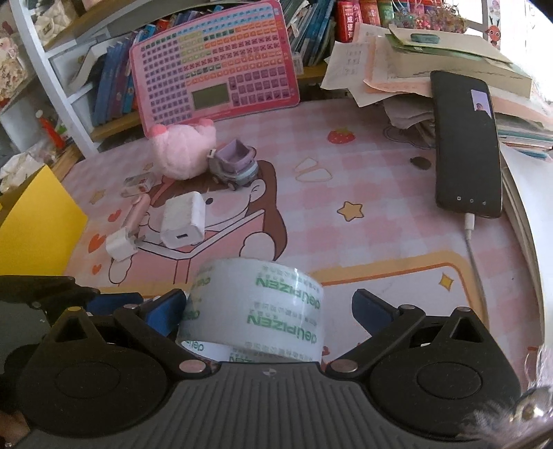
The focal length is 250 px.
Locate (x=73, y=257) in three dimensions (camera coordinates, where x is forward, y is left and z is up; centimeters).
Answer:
(28.9, 27.3, -3.9)

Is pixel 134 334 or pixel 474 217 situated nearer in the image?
pixel 134 334

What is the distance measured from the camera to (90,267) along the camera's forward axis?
26.7cm

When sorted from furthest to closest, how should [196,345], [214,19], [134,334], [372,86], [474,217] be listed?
[214,19] > [372,86] > [474,217] > [196,345] > [134,334]

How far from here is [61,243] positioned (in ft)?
0.91

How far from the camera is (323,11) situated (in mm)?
352

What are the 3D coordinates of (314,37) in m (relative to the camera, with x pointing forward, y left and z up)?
(0.397, -0.092, 0.376)

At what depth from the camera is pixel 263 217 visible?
25.6cm

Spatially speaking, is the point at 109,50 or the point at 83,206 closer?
the point at 83,206

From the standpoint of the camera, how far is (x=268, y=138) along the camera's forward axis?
0.36 meters

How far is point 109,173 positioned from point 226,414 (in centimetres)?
50.2

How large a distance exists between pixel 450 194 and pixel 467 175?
2.8 centimetres

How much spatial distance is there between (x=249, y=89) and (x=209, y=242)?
0.987 ft

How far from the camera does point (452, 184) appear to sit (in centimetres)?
19.1

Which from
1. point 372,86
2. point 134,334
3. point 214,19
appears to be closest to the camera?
point 134,334

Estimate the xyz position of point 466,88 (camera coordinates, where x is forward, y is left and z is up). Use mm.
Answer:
(186, -217, 154)

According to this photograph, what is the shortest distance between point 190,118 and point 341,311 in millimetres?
424

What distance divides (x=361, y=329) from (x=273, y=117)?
35.3 cm

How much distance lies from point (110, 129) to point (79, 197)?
8.14 inches

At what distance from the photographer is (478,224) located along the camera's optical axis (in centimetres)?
18.8

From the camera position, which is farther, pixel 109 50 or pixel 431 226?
pixel 109 50

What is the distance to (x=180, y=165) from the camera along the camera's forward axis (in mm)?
283

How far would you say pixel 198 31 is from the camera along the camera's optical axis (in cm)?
35.9
